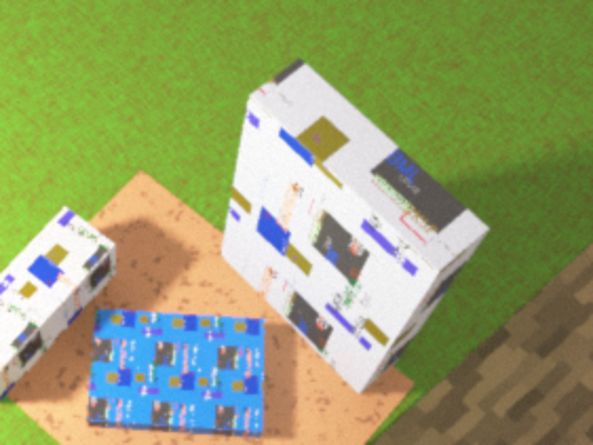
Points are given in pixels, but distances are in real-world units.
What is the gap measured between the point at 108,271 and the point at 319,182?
0.31 m

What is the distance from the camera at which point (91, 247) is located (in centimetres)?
106.9

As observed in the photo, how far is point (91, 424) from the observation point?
3.466 feet

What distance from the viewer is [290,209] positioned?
38.07 inches

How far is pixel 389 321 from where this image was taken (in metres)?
0.96

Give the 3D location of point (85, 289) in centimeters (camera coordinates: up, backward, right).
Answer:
(-6.7, -108.1, -21.1)

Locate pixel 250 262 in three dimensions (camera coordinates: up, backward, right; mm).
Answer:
(-41, -1116, -47)

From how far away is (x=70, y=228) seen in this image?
1075mm

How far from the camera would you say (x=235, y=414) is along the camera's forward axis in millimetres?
1064

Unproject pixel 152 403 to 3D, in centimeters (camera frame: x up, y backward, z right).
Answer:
(-17.8, -105.6, -13.9)

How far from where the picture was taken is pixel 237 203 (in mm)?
1046

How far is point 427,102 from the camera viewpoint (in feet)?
4.21

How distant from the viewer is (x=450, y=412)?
6.034ft
